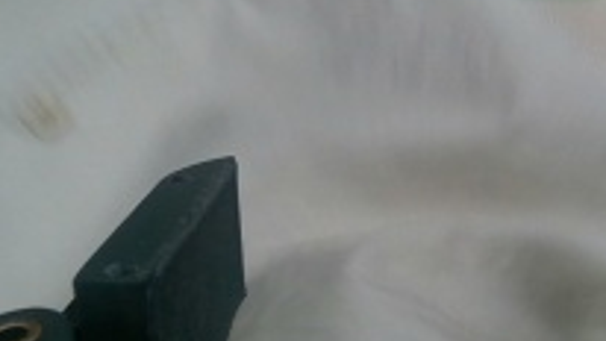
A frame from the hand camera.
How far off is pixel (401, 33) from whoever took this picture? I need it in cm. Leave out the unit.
22.5
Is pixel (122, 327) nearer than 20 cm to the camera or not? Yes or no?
yes
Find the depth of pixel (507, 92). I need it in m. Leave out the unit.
0.205
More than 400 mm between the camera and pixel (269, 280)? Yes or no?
no
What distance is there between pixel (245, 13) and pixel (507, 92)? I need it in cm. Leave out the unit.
10.0
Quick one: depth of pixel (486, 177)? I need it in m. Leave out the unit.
0.188
